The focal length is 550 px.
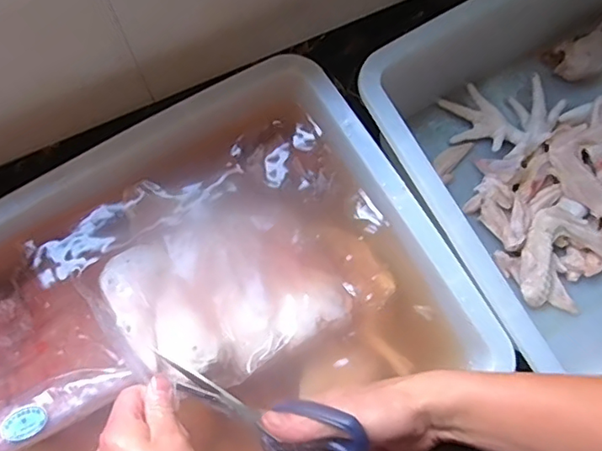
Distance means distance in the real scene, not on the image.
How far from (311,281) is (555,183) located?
12.74 inches

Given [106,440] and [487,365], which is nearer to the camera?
[106,440]

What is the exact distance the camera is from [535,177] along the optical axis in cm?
64.9

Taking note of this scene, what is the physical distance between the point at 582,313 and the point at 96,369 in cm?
52.2

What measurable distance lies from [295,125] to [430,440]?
12.64 inches

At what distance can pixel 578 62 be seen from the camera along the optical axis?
0.675 metres

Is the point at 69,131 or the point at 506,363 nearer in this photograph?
the point at 506,363

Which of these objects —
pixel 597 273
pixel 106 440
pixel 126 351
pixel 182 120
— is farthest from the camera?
pixel 597 273

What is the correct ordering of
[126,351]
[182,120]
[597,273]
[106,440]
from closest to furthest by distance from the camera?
1. [106,440]
2. [126,351]
3. [182,120]
4. [597,273]

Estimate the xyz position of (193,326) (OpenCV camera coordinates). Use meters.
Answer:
(-0.098, 0.091, 0.491)

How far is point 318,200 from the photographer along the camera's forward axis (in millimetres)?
570

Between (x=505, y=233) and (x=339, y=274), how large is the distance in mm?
211

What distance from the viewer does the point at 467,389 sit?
0.386 meters

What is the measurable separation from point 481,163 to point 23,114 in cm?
51.2

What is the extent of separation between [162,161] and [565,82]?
50.8cm

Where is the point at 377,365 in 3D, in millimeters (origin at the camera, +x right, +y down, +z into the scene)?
(76, 141, 552)

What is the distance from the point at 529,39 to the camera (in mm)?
781

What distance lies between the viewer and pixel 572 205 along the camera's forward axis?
63.5 centimetres

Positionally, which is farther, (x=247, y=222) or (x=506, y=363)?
(x=247, y=222)

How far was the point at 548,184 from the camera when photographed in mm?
655

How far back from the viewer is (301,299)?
52.2 centimetres

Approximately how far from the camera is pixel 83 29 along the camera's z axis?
519 millimetres

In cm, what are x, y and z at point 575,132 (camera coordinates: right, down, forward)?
(32.8, -11.1, 67.1)
